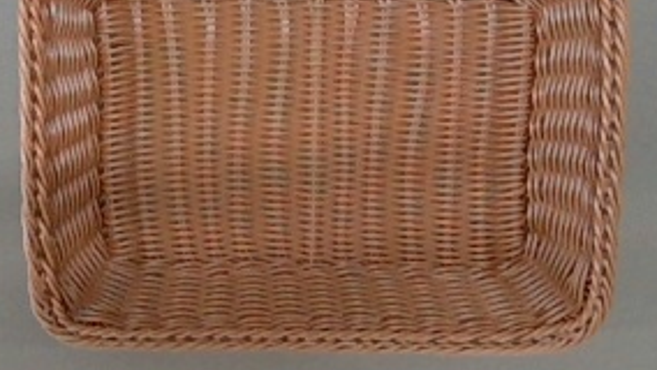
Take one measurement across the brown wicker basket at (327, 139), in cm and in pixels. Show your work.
True span ≈ 34.0 cm
Edges: (24, 135), (621, 144)
Apparent span = √((621 - 24)² + (144 - 135)²) = 597 px
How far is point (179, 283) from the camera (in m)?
0.57
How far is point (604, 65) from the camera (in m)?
0.51
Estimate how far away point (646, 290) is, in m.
0.58
